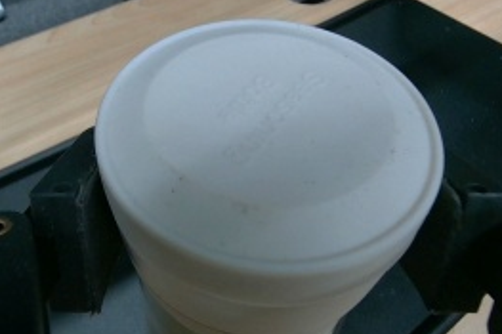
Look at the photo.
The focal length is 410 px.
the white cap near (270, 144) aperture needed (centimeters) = 5
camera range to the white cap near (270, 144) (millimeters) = 55
